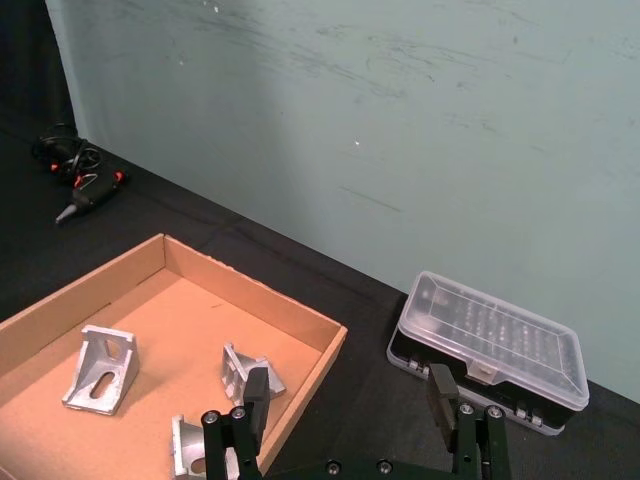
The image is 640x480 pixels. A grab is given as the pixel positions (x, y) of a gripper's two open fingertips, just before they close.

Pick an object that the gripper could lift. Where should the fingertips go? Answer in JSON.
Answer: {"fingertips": [[55, 360], [160, 366]]}

